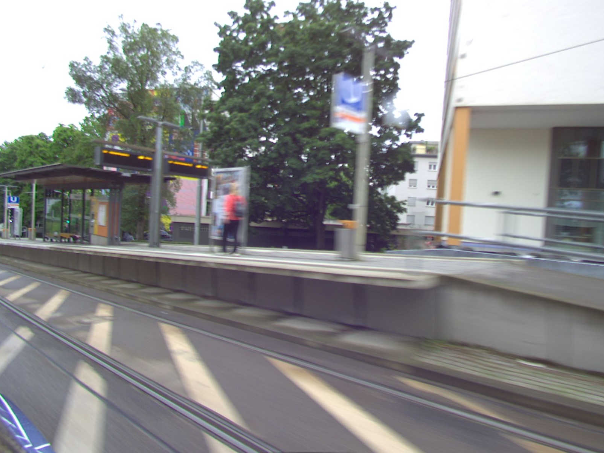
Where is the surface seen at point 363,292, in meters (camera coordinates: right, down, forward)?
(0.92, 0.95, 5.59)

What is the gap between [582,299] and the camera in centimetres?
548

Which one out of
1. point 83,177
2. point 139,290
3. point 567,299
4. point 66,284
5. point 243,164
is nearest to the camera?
point 567,299

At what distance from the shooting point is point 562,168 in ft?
51.6

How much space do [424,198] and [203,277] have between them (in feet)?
171

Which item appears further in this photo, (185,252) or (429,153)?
(429,153)

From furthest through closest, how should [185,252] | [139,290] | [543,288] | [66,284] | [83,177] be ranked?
[83,177] > [185,252] > [66,284] > [139,290] > [543,288]

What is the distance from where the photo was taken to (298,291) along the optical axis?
5.82 meters

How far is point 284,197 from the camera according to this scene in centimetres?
2307

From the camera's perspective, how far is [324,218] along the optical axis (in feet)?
91.6

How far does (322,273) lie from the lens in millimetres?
9163

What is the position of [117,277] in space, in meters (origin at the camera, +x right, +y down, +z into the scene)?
(-4.51, 1.21, 9.33)

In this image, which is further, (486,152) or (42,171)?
(42,171)

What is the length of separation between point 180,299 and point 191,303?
1.54 ft

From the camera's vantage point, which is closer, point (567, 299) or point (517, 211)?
point (567, 299)

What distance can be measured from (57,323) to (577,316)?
9.45 metres

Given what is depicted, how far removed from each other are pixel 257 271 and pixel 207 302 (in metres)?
2.53

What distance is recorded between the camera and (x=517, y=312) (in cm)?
414

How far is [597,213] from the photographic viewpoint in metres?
15.9

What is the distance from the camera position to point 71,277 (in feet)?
45.8

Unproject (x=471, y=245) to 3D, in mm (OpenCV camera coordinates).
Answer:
(7637, 851, 16780)

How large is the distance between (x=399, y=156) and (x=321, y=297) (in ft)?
67.4

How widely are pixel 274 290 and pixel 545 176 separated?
14988 mm
